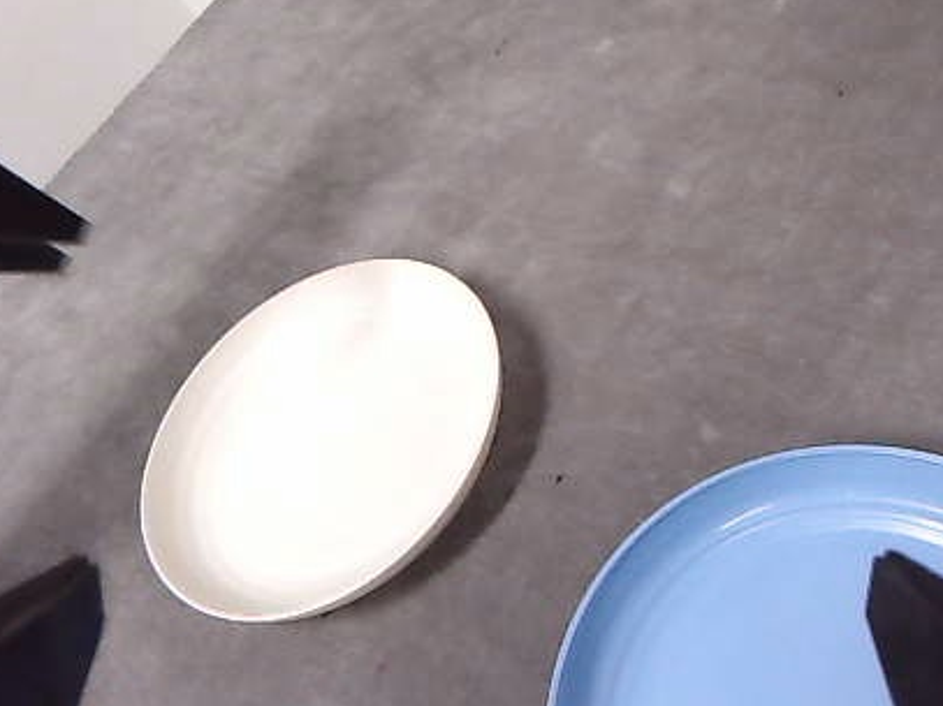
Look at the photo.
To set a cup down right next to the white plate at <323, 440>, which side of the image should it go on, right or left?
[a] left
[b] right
[a]
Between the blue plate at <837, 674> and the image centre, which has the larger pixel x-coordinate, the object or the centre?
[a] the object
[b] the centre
[a]
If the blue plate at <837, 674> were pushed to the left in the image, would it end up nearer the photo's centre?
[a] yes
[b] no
[a]
